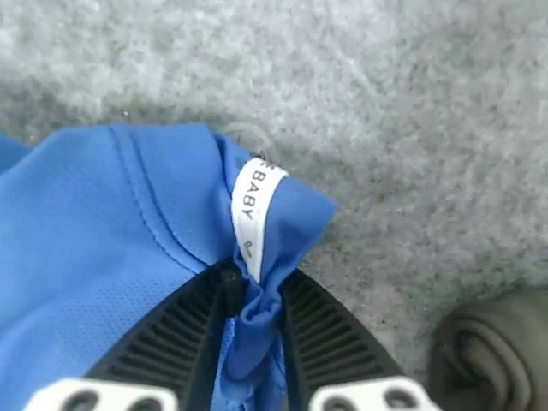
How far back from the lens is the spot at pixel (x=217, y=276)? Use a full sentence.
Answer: The distance between the lens and the spot at pixel (x=217, y=276) is 11.2 cm.
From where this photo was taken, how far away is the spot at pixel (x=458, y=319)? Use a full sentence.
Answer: Along the camera's viewing axis, the spot at pixel (x=458, y=319) is 10.3 cm out.
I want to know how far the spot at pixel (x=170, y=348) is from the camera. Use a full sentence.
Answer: Relative to the camera, the spot at pixel (x=170, y=348) sits at a depth of 8.8 cm.
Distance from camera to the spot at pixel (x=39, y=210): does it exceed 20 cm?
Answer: Nope
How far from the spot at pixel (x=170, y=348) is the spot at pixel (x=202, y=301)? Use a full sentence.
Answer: The vector from the spot at pixel (x=202, y=301) to the spot at pixel (x=170, y=348) has a length of 1.7 cm.
